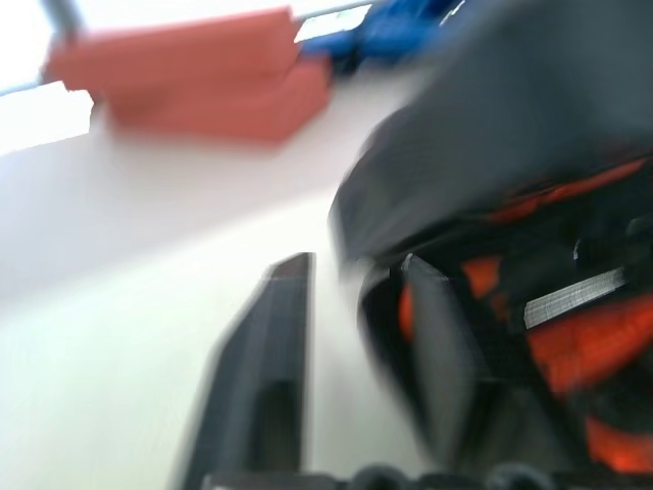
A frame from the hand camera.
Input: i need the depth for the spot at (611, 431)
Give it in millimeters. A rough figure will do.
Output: 129
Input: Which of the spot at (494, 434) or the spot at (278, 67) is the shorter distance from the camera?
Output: spot at (494, 434)
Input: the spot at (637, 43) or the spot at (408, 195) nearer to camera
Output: spot at (637, 43)
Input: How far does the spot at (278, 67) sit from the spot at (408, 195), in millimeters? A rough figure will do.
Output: 264
